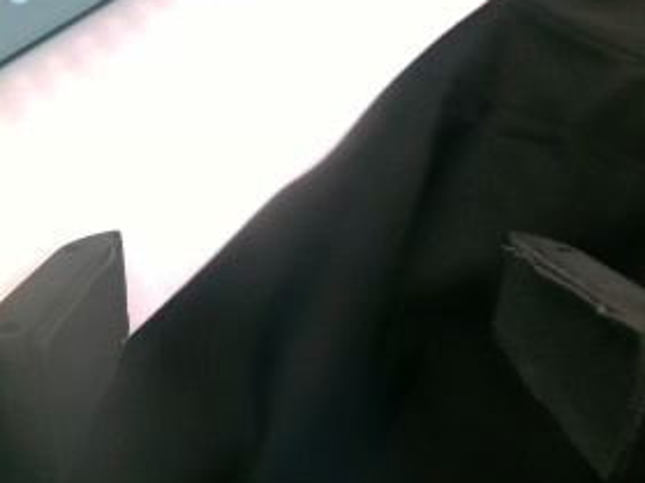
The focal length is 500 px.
Comparing how far pixel (306, 271) and the black fabric at (525, 125) are from the camera, the nearer is pixel (306, 271).
The photo places pixel (12, 442) at a depth of 5.9 cm.
The actual distance between pixel (306, 271) and the black fabric at (525, 125) is close to 8.3 cm.
Pixel (539, 343) is at a depth of 8.8 cm.
